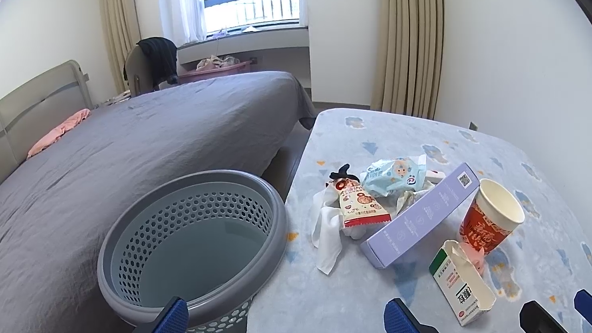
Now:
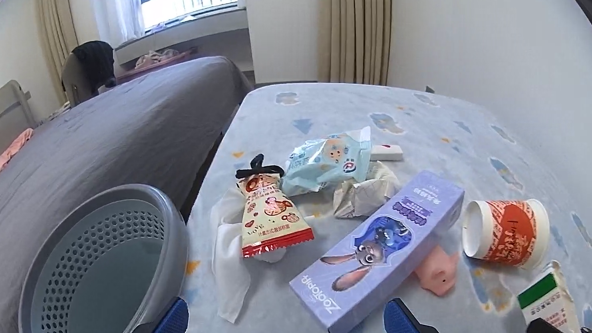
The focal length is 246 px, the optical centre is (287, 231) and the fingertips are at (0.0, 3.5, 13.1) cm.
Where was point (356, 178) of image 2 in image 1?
[415, 189]
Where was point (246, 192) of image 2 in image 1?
[337, 189]
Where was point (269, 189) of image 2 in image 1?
[358, 188]
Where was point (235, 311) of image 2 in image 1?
[330, 266]
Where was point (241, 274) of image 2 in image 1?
[338, 241]
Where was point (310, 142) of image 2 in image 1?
[383, 160]
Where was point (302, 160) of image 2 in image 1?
[378, 173]
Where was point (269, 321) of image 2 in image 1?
[352, 276]
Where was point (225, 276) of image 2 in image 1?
[327, 240]
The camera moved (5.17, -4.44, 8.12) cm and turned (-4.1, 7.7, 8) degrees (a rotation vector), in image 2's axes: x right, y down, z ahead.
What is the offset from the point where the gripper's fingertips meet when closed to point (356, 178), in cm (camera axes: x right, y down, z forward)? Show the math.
In image 1: (415, 189)
Lens distortion: too large to triangulate
Depth by eye ≈ 20.5 cm
Right of the camera ≈ 6.1 cm
Down from the camera ≈ -4.6 cm
From the fingertips = (right, down, depth) - fingertips = (6.1, -4.6, 20.5) - (0.0, 3.5, 13.1) = (6.1, -8.1, 7.4) cm
Would closing now pinch that exact spot? no
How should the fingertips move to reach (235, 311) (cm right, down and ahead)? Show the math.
In image 1: (330, 266)
Lens distortion: small
Without the rotation = (330, 266) rotated by (4.1, -7.7, -8) degrees = (300, 244)
Disparity in y = 244 - 311 = -67 px
Pixels from centre = 244 - 231 = 13 px
Depth = (focal length · move down - pixels from centre · move ahead) / disparity = (246 · (-4.44) - 13 · 8.12) / (-67) = (-1092.24 - 105.56) / (-67) = -1197.8 / (-67) = 17.9 cm
Right of the camera ≈ -4.0 cm
Down from the camera ≈ 6.1 cm
From the fingertips = (right, down, depth) - fingertips = (-4.0, 6.1, 17.9) - (0.0, 3.5, 13.1) = (-4.0, 2.6, 4.8) cm
Would closing now pinch that exact spot? no
